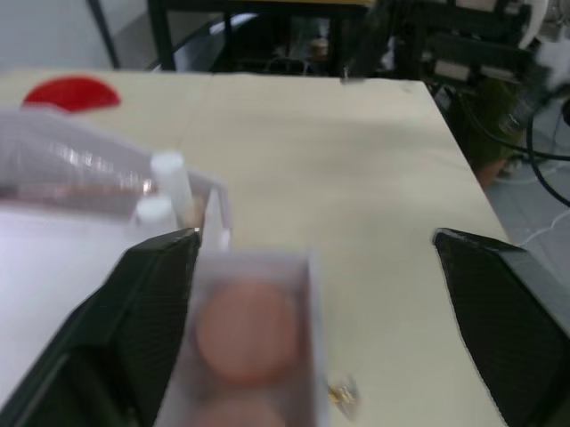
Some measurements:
Operator: Estimate, in the real 3D scene, the distance from the spot at (528, 277) to the spot at (445, 47). In mm, please.
Robot: around 187 millimetres
Operator: Estimate, in the real 3D scene, the distance from the spot at (543, 281) to the spot at (456, 243). In mm, please.
Robot: around 26 millimetres
Operator: Estimate, in the real 3D scene, the distance from the spot at (158, 393) to the spot at (223, 203). In mm, please.
Robot: around 264 millimetres
Operator: Let me know the depth of the spot at (528, 277). In mm, please.
Robot: around 67 millimetres
Operator: What distance separates the spot at (461, 24) from the camera in mm?
Robot: around 196 millimetres
Operator: Guess how far the spot at (445, 47) is from the lens. In mm, please.
Robot: around 208 millimetres
